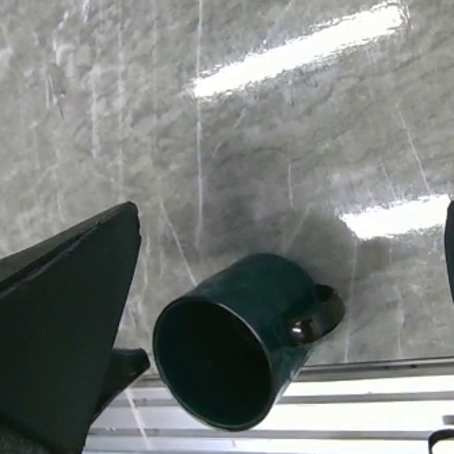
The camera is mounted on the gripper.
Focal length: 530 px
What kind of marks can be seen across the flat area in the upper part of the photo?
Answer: pale scratches and streaks
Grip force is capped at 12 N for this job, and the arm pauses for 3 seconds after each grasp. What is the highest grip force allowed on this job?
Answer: The grip force is capped at 12 N.
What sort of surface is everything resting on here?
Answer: a shiny, mottled grey surface
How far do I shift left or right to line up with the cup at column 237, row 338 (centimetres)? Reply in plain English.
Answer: The off-center distance of the cup at column 237, row 338 from the gripper centerline is 4.7cm left.
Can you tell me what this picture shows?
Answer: A dark green mug lies on its side near the edge of a scuffed grey surface, with black gripper parts at the sides of the view.
